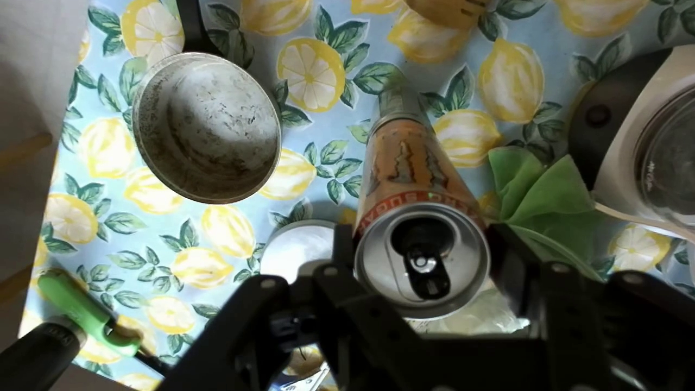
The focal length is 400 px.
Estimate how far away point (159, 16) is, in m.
0.43
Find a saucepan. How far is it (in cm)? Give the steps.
Location: (207, 130)
Edges: (140, 153), (247, 72)
Span in pixels = sqrt((247 - 140)^2 + (153 - 72)^2) = 134 px
Actual span: about 14.9 cm
Depth = focal length * actual span / span in pixels = 400 * 14.9 / 134 = 44.5 cm
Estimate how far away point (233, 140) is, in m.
0.48
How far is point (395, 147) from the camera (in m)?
0.22
